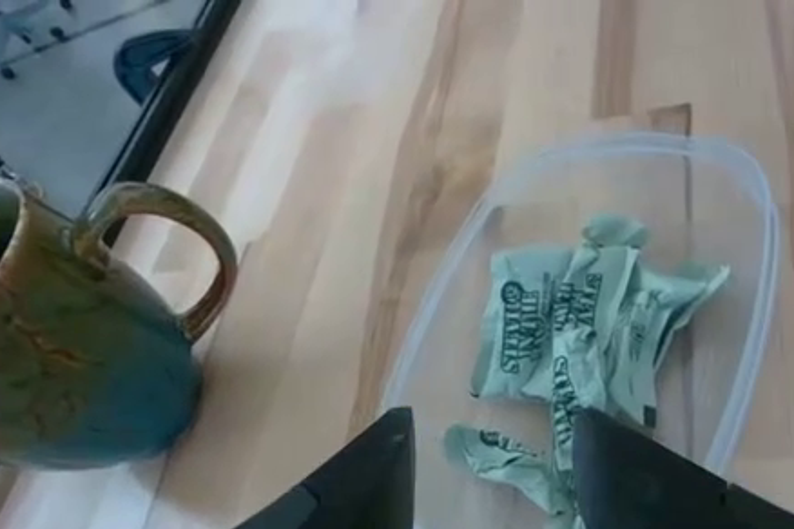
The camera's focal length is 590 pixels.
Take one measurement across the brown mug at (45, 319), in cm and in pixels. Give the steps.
Physical size ≈ 10.1 cm
Edges: (41, 466), (49, 207)
Apparent size = √((49 - 41)² + (466 - 207)²) = 259 px
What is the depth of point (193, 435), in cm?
27.8
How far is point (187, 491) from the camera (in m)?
0.26
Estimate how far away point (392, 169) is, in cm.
31.2
